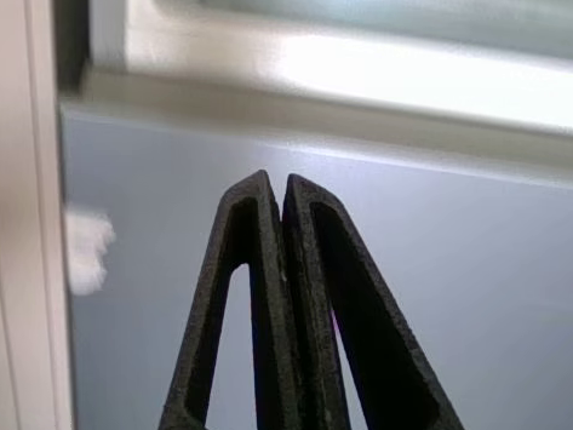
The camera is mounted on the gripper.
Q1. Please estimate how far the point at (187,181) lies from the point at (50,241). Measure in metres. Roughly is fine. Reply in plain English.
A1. Between the point at (187,181) and the point at (50,241), the distance is 0.24 metres.

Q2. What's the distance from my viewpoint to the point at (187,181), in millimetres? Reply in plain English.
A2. The camera is separated from the point at (187,181) by 585 millimetres.

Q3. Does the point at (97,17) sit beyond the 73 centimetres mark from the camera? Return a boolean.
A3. False

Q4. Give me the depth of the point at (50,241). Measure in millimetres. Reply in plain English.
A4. In camera coordinates, the point at (50,241) has a depth of 753 millimetres.

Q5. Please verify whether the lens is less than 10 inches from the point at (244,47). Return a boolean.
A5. False

